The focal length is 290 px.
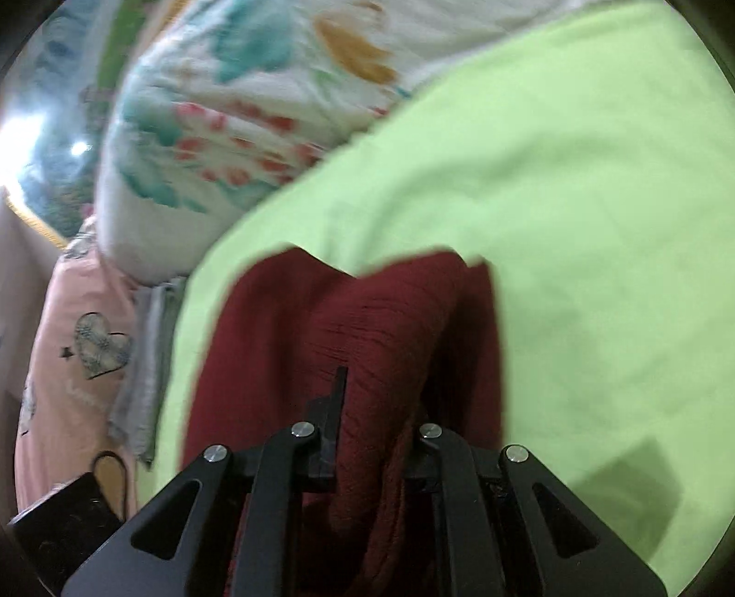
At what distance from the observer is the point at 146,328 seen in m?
0.607

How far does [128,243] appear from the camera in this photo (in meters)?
0.506

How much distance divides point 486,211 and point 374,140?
192 millimetres

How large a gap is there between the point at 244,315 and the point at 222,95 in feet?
1.030

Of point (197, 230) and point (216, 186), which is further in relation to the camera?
point (197, 230)

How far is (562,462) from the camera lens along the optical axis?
0.078m

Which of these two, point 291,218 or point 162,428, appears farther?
point 162,428

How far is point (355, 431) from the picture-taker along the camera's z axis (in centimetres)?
8.3

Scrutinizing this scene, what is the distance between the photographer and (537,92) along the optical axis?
14.6 cm

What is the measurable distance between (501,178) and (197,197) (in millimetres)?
472

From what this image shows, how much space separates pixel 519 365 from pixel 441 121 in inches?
8.37

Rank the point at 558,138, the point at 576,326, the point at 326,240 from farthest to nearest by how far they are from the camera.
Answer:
the point at 326,240, the point at 558,138, the point at 576,326

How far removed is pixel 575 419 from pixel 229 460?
0.124 m

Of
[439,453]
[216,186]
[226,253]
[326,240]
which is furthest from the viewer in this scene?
[226,253]

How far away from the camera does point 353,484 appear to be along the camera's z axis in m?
0.071

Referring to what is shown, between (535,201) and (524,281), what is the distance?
50 millimetres

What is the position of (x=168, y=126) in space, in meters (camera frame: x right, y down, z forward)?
(-0.295, -0.258, 0.285)

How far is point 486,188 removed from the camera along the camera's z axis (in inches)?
6.26

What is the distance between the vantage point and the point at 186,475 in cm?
5.5

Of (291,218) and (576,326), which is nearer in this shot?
(576,326)

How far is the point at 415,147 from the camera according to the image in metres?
0.220

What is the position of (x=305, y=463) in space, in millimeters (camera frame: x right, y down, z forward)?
(-18, 49, 72)

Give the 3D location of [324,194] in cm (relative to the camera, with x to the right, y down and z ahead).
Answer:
(-5.0, -12.0, 30.9)
